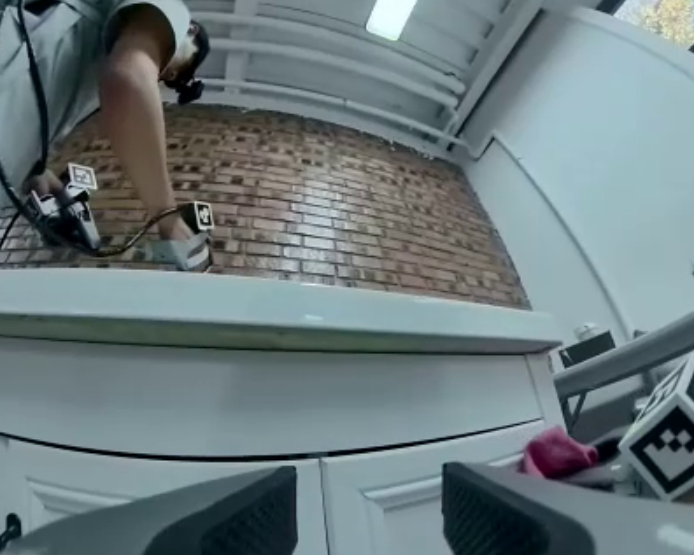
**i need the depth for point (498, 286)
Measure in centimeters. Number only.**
120.9

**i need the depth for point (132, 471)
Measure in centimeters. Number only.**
13.7

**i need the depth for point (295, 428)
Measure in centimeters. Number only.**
19.2

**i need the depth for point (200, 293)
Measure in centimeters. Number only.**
19.3

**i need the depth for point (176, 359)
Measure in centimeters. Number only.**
19.8

